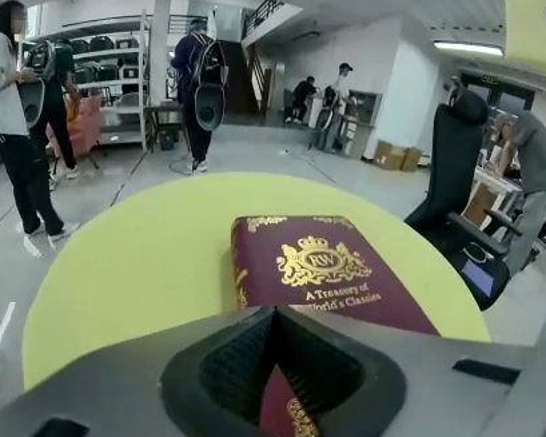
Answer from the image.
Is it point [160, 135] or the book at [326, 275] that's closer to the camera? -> book at [326, 275]
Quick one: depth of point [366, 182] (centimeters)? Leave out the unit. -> 267
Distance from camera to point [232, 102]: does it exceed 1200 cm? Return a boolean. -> false
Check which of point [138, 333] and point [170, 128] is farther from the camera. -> point [170, 128]
